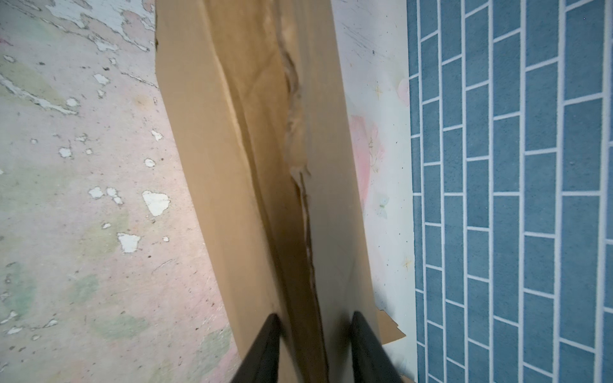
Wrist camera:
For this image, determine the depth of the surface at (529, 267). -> 14.4 inches
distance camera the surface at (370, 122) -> 14.9 inches
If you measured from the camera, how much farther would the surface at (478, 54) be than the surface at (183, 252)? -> 7.7 inches
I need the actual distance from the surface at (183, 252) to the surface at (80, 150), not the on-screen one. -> 4.1 inches
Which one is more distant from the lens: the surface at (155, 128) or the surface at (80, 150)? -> the surface at (155, 128)
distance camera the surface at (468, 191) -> 16.7 inches
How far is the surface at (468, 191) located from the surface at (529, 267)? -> 5.9 inches
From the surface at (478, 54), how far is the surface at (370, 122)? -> 9.4 inches
